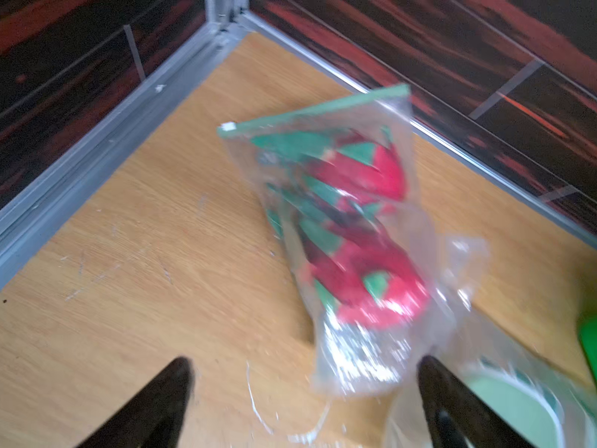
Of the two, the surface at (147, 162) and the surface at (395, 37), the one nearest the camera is the surface at (147, 162).
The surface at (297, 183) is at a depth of 10.9 inches.
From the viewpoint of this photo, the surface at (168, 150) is 12.4 inches away.
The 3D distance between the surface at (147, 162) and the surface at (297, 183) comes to 7.3 inches.
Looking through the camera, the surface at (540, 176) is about 17.4 inches away.
